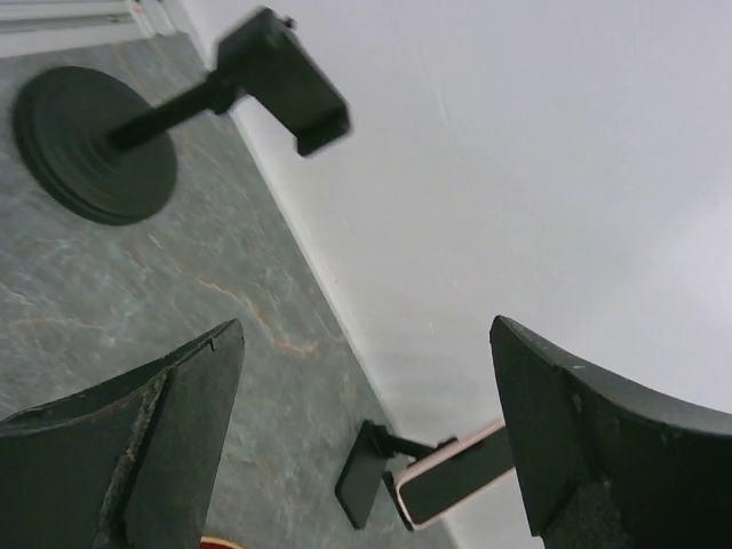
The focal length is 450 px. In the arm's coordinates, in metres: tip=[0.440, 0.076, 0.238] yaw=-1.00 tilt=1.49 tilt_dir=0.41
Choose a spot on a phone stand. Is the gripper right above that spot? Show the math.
Phone stand: pixel (95, 145)
Where the gripper would land: (2, 406)
Offset right in the image ~ -0.017 m (measured parallel to the ground, though from here the point appears right of the landing spot)
Offset up in the image ~ 0.168 m
Image right, in the arm's axes = (cos(yaw), sin(yaw)) = (cos(-1.00), sin(-1.00)) = (0.540, -0.841)
Image up, in the arm's axes = (-sin(yaw), cos(yaw)) = (0.841, 0.540)
Move = offset right * image right + offset up * image up = -0.017 * (0.540, -0.841) + 0.168 * (0.841, 0.540) = (0.132, 0.105) m
Goal = tip + move = (0.440, 0.076) + (0.132, 0.105) = (0.572, 0.181) m
Length of the move = sqrt(0.132**2 + 0.105**2) = 0.169 m
Lined up (within 0.02 m)? 0.169 >= 0.02, so no
